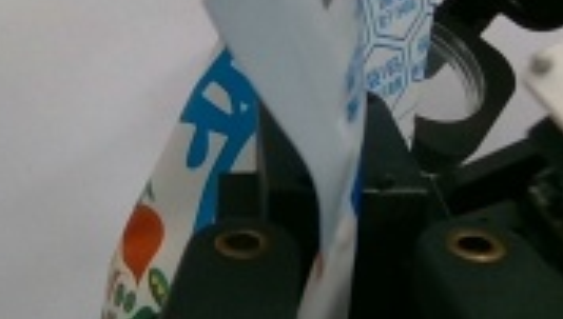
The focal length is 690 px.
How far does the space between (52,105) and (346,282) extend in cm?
25.2

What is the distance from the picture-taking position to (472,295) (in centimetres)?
6.7

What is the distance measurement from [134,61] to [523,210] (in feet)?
0.660

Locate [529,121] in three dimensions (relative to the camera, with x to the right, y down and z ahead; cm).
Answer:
(14.2, -2.2, 40.2)

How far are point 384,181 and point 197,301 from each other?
0.029 m

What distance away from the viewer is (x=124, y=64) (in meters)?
0.332

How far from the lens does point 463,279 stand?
2.75 inches

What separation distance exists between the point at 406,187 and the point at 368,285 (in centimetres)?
1.3

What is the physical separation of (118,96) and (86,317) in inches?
4.24

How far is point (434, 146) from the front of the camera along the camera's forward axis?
0.259 m

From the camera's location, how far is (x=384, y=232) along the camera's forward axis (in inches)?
3.27

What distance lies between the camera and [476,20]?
1.008ft

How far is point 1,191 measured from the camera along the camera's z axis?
0.912ft

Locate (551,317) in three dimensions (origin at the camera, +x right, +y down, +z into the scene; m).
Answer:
(0.025, 0.014, 0.065)

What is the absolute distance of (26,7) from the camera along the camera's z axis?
1.085 feet

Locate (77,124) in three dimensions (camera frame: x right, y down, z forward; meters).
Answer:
(-0.092, -0.016, 0.306)

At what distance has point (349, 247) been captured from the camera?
0.274ft
